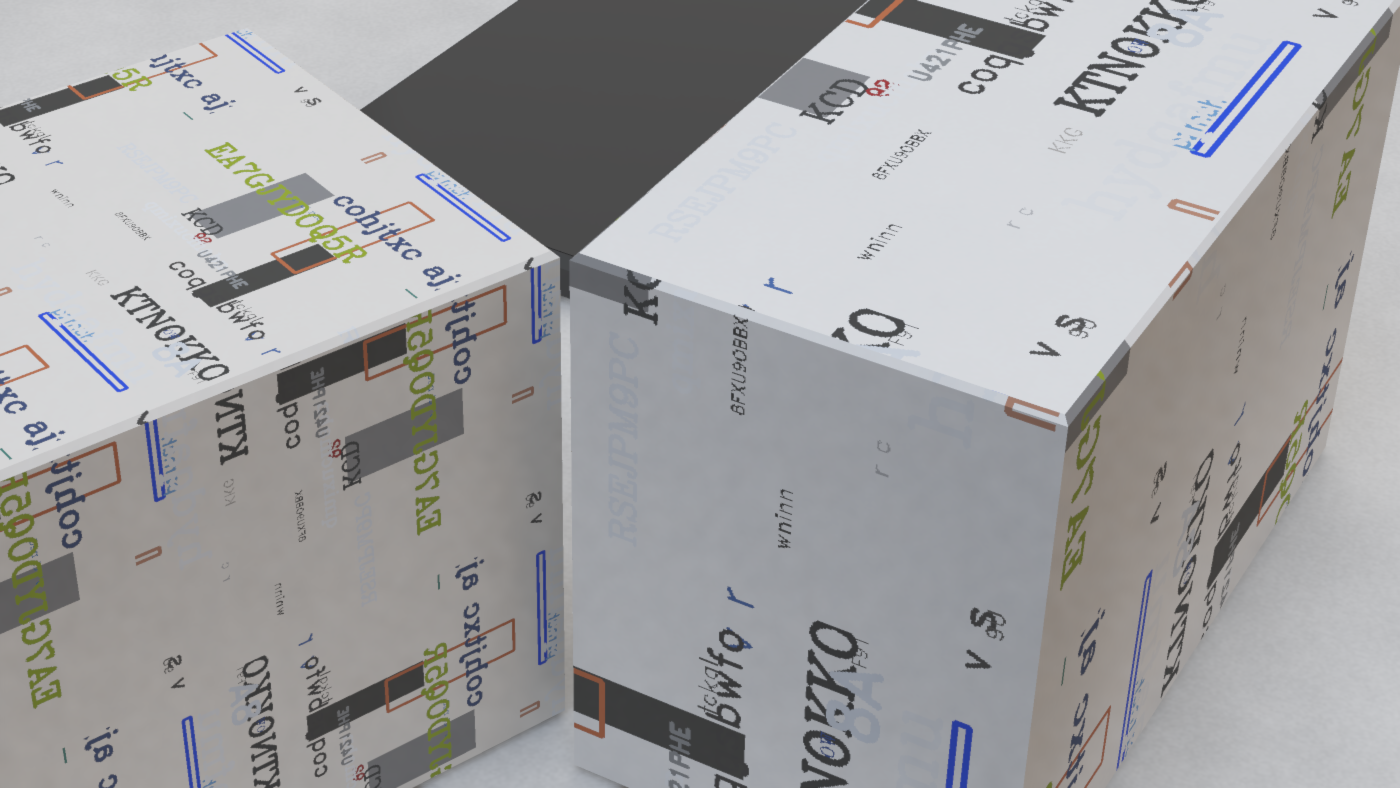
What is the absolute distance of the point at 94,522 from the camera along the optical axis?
0.945ft

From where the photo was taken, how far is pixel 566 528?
388mm

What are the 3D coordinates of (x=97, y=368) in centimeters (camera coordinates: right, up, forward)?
(-6.6, 0.3, 29.3)

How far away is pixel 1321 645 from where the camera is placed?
1.215 feet

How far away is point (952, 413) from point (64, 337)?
0.098 meters

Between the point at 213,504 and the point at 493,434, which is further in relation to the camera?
the point at 493,434

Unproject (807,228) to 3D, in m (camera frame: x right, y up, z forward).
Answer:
(0.012, 0.019, 0.307)

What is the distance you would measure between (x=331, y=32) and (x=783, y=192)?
0.708 feet

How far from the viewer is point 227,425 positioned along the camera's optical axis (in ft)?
0.963

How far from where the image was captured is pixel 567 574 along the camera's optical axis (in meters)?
0.380

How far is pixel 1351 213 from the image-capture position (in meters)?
0.371

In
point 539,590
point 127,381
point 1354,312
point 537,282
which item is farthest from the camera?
point 1354,312

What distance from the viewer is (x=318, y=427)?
302mm

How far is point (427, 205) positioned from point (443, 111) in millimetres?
150

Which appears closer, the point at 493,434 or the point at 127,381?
the point at 127,381

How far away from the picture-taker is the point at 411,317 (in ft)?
0.996

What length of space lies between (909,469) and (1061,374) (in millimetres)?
20

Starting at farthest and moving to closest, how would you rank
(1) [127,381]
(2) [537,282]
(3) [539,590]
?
(3) [539,590] > (2) [537,282] > (1) [127,381]

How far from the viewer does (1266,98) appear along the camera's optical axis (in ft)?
1.095

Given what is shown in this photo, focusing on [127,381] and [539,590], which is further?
[539,590]

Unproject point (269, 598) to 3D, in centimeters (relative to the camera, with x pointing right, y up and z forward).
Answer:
(-5.0, -2.4, 31.0)

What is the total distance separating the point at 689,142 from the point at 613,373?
16.0 centimetres
